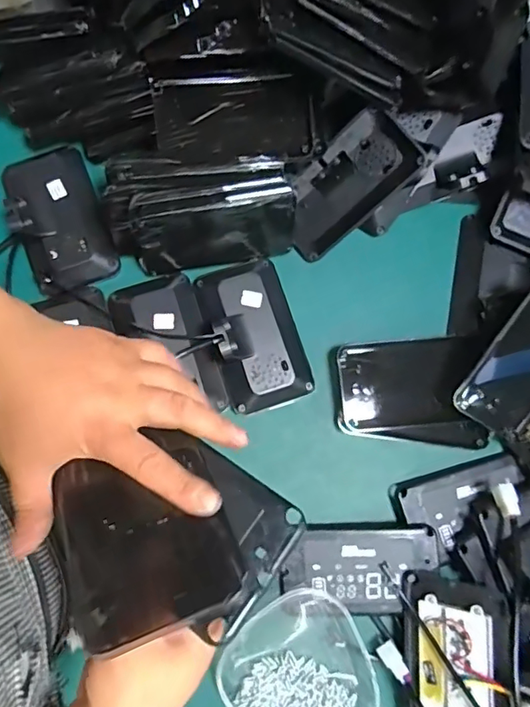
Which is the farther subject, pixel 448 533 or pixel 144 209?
pixel 448 533

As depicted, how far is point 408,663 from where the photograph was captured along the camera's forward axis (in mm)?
510

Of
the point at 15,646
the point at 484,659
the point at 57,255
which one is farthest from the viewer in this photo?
the point at 57,255

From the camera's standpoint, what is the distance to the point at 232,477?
310mm

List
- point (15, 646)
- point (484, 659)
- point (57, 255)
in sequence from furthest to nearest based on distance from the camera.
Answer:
point (57, 255)
point (484, 659)
point (15, 646)

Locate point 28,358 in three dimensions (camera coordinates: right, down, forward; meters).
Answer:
(-0.138, 0.003, 0.283)

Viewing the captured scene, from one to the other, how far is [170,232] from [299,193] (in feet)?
0.509

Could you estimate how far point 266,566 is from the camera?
28.4 cm

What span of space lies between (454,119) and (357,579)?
0.502 meters

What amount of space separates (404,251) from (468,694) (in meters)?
0.458

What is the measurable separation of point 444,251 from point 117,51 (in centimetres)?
42.5

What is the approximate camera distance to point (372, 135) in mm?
550

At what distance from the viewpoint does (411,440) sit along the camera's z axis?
0.561 m

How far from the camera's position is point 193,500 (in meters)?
0.275

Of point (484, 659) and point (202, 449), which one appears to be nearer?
point (202, 449)

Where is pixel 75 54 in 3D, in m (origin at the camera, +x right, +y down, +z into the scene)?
(-0.201, -0.316, 0.518)

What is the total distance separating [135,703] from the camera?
10.35 inches

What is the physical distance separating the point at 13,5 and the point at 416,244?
540 millimetres

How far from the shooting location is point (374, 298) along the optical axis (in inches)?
25.14

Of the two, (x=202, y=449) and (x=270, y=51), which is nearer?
(x=202, y=449)

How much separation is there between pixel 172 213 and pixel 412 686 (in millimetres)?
509

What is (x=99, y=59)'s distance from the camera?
492 millimetres

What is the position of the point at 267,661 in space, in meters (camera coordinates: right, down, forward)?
(0.000, 0.304, 0.509)
